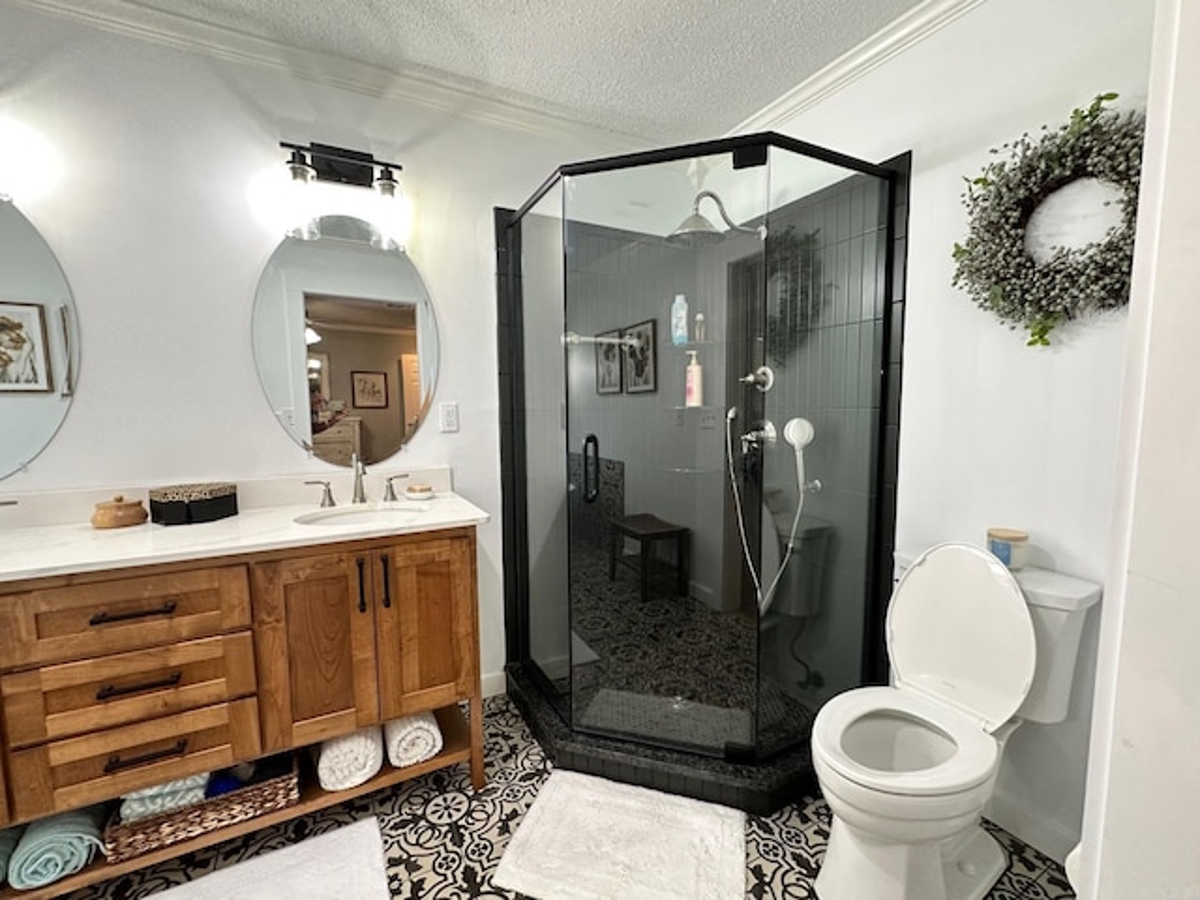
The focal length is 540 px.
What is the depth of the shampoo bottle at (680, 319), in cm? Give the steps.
Endpoints: (679, 294), (679, 346)
Real size: about 20.5 cm
Apparent size = 346 - 294 = 52 px
Depth = focal length * real size / apparent size = 540 * 20.5 / 52 = 212.9 cm
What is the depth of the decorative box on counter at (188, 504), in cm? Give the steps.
Endpoints: (148, 507), (237, 500)
Real size: about 28.7 cm
Apparent size = sqrt((237 - 148)^2 + (507 - 500)^2) = 89 px
Depth = focal length * real size / apparent size = 540 * 28.7 / 89 = 174.1 cm
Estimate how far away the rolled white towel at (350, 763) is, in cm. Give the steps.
Endpoints: (316, 772), (384, 751)
Real size: about 22.5 cm
Apparent size = sqrt((384 - 316)^2 + (772 - 751)^2) = 71 px
Depth = focal length * real size / apparent size = 540 * 22.5 / 71 = 171.1 cm
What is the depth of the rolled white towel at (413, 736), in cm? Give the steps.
Endpoints: (385, 747), (441, 732)
Real size: about 19.6 cm
Apparent size = sqrt((441 - 385)^2 + (747 - 732)^2) = 58 px
Depth = focal length * real size / apparent size = 540 * 19.6 / 58 = 182.5 cm
